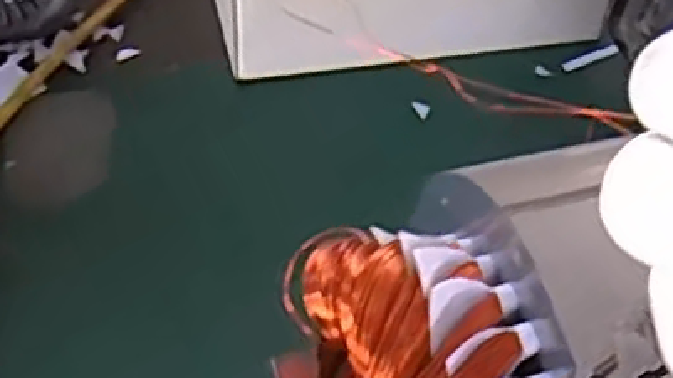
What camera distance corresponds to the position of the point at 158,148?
1.858 ft

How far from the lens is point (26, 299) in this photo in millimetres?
489

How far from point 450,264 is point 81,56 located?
39.0 cm

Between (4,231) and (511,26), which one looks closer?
(4,231)

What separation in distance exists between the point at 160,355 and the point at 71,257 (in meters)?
0.075

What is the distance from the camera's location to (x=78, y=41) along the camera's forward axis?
61.7 centimetres

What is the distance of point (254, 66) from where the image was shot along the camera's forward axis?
0.581 metres

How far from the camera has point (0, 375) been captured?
0.461 meters

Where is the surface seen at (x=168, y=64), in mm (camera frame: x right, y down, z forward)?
(-100, -75, 605)

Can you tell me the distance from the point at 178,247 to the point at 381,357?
275 mm

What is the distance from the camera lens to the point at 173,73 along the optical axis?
23.62 inches

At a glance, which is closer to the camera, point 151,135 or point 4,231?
point 4,231

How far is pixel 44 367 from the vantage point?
1.530 feet

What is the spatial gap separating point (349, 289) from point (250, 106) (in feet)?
1.038

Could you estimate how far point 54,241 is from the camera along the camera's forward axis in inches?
20.32

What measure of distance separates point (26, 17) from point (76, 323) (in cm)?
22.5

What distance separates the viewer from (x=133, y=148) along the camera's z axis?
22.19 inches

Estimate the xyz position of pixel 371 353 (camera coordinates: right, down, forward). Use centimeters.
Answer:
(1.0, 4.3, 26.7)

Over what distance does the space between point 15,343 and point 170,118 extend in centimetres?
16.1

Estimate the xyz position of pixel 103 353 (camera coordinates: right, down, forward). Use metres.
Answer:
(-0.107, 0.075, 0.475)
